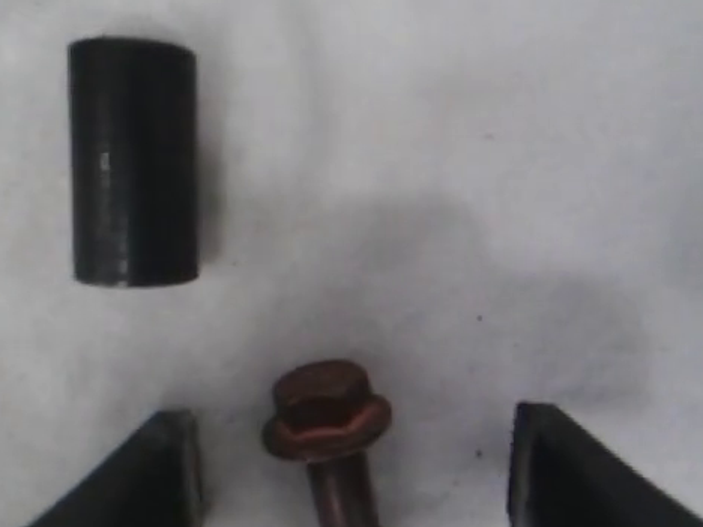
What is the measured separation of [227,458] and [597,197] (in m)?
0.077

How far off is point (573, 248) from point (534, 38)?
0.118 ft

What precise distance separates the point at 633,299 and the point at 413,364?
0.132ft

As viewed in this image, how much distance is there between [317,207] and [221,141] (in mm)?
19

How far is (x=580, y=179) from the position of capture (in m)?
0.127

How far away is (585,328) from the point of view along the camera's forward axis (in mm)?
130

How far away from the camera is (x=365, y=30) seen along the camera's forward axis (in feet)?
0.391

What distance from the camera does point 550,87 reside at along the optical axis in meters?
0.124

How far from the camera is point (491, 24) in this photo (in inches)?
4.78

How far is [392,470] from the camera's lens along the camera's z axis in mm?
129

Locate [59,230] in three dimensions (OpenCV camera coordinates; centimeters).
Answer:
(-4.6, -0.5, 11.8)

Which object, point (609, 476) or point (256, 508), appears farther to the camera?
point (256, 508)

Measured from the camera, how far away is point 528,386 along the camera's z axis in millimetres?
131

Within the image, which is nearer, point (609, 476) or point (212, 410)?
point (609, 476)

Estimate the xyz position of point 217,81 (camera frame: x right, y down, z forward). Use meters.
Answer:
(-0.021, -0.029, 0.118)

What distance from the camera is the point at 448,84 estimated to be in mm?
122

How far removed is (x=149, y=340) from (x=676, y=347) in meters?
0.091

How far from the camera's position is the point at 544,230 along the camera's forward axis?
127 mm

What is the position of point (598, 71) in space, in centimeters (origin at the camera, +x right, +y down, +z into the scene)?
(4.1, -3.2, 12.5)

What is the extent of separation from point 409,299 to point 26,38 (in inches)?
2.88
